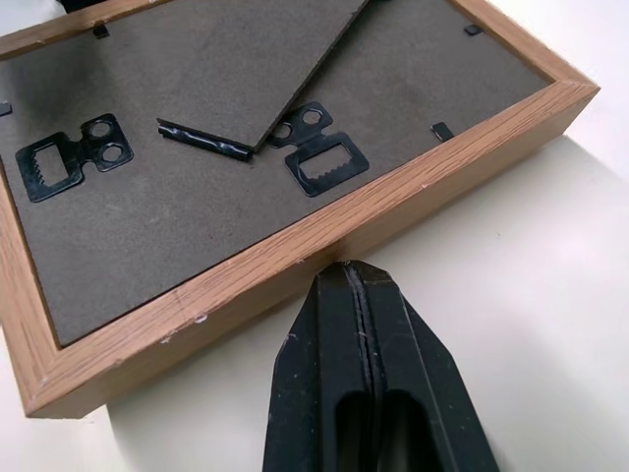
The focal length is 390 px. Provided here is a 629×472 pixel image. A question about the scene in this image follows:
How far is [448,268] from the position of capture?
0.113 m

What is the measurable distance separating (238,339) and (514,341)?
7.4 cm

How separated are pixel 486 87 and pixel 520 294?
0.201 ft

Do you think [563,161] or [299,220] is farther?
[563,161]

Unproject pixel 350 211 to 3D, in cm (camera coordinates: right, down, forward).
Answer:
(1.0, -0.6, 9.3)

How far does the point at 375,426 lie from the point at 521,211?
0.299ft

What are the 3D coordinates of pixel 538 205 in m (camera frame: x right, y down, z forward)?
(0.073, -0.010, 0.122)

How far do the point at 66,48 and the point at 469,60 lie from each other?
133mm

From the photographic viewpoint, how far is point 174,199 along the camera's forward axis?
9.8cm

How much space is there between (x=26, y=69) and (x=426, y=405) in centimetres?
15.3

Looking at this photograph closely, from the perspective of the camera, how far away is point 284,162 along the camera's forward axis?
103 mm

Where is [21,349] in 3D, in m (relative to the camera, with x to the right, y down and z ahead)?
(-0.059, 0.023, 0.079)

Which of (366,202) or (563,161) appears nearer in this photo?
(366,202)

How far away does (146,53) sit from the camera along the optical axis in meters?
0.127

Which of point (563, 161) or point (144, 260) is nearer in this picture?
point (144, 260)

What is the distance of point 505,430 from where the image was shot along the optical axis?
0.093m

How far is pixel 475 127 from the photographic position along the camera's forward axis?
4.11 inches

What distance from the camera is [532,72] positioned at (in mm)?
115

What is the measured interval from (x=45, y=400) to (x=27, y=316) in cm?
1.9

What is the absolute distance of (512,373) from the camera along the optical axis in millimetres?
99

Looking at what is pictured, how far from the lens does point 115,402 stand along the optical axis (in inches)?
3.91
